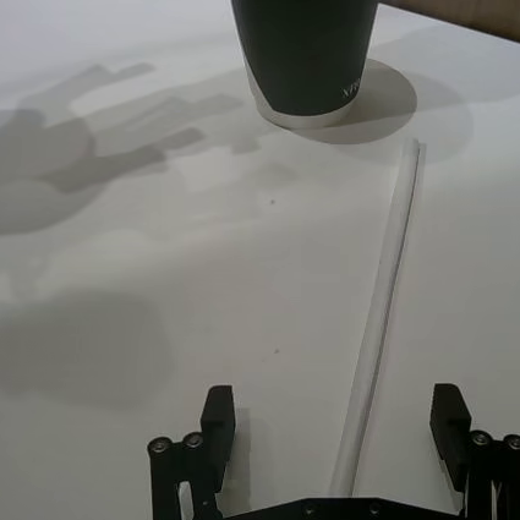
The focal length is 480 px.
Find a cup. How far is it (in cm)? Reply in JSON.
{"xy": [305, 48], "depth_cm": 23.3}
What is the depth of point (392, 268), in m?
0.228
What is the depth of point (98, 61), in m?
0.326
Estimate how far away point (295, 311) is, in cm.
21.4
